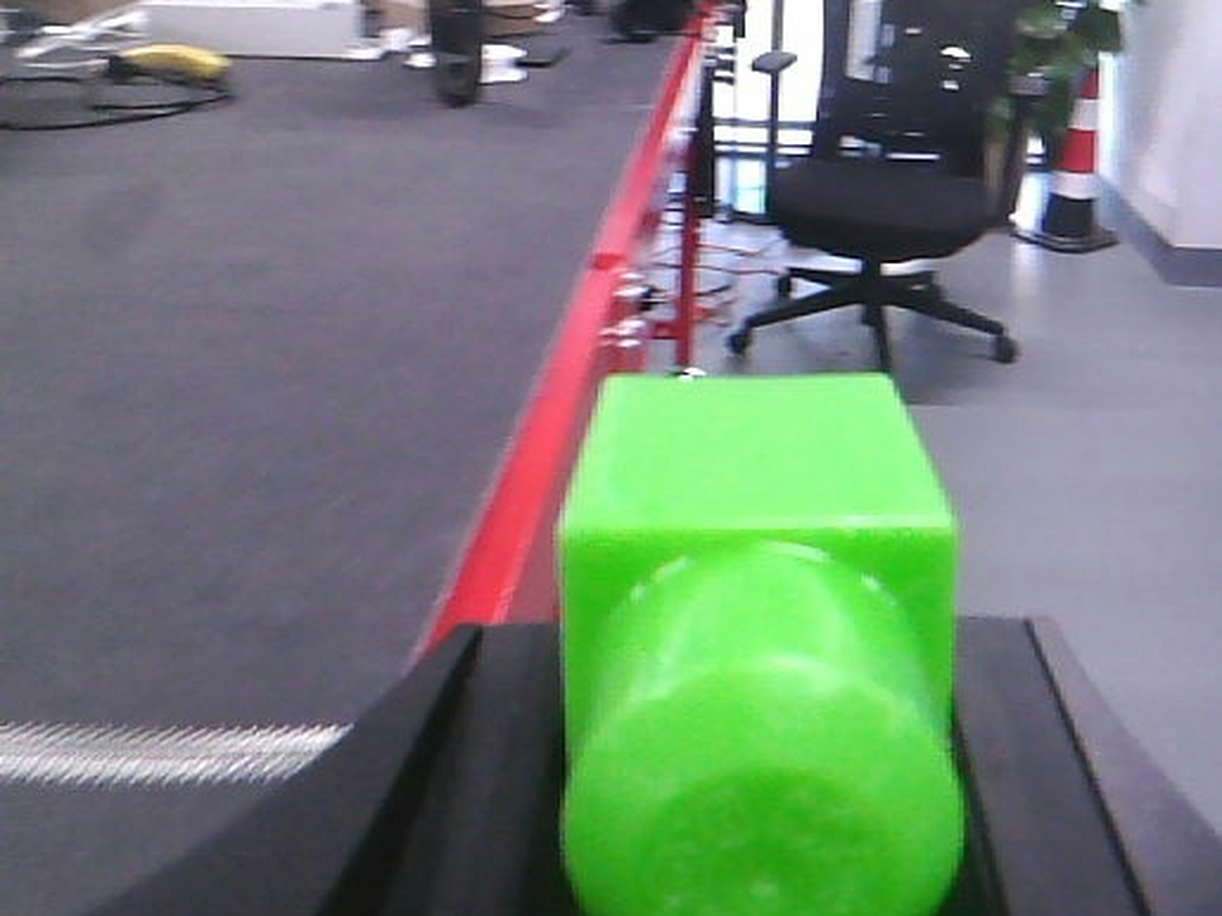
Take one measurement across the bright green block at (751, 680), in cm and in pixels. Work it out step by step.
Actual size ≈ 3.0 cm
Edges: (566, 682), (951, 679)
Size in the image = √((951 - 566)² + (682 - 679)²) = 385 px
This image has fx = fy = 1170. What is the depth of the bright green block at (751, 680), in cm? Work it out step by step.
Distance = focal length × actual size / size in the image = 1170 × 3.0 / 385 = 9.1 cm
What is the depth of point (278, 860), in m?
0.078
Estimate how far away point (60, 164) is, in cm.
123.2
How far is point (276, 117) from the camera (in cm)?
144.8
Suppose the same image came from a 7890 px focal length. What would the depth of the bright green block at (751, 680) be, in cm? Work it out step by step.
Distance = focal length × actual size / size in the image = 7890 × 3.0 / 385 = 61.5 cm
